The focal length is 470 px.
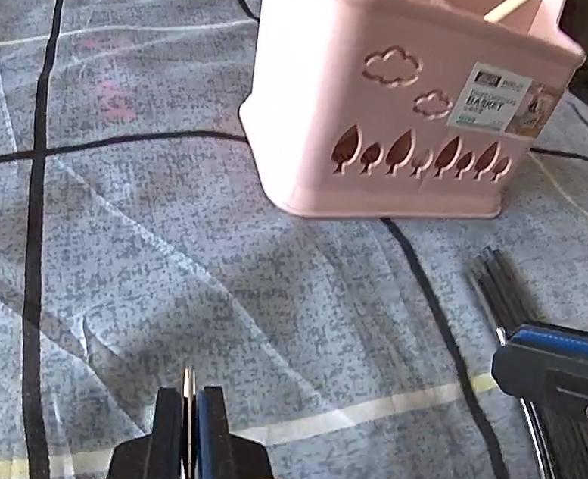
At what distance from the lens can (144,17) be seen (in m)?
0.329

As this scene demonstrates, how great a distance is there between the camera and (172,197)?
0.205 metres

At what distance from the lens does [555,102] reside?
204 millimetres

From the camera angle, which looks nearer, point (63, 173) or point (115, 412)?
point (115, 412)

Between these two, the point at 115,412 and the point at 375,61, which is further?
the point at 375,61

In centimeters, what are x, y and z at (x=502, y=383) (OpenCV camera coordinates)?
(7.1, 4.4, 13.7)

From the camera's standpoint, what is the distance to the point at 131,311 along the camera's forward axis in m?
0.156

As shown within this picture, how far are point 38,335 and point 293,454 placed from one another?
0.317 ft

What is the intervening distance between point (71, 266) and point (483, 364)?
17.4 centimetres

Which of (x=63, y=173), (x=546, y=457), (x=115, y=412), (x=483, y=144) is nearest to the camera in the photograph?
(x=115, y=412)

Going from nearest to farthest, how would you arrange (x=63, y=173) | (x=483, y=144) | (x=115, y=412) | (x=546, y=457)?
(x=115, y=412) < (x=546, y=457) < (x=63, y=173) < (x=483, y=144)

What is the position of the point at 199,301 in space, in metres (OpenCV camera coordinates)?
(-0.034, 0.023, 0.167)

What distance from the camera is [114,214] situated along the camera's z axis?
7.44 inches

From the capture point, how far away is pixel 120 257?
17.3 cm

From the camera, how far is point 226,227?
19.6 cm

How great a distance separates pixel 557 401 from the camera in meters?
0.115

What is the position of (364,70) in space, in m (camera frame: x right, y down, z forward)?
(0.029, -0.064, 0.171)

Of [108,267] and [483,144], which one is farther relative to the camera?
[483,144]

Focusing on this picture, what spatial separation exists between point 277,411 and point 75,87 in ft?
0.702

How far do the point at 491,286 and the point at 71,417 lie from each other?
192mm

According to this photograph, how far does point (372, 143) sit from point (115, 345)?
0.136 meters

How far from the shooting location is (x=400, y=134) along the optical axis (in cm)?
20.0

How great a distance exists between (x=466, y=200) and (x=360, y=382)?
13.0 cm
